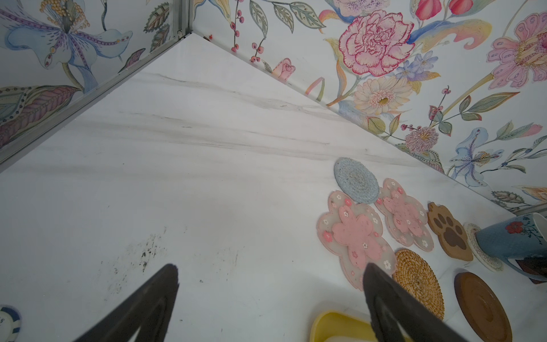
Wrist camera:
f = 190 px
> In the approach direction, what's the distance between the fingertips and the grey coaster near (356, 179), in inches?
Around 11.5 inches to go.
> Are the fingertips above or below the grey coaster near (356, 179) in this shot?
The fingertips appear below the grey coaster near (356, 179) in the shot.
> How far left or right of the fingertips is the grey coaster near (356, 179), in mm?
About 187 millimeters right.
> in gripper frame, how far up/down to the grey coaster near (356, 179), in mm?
It's 121 millimeters down.
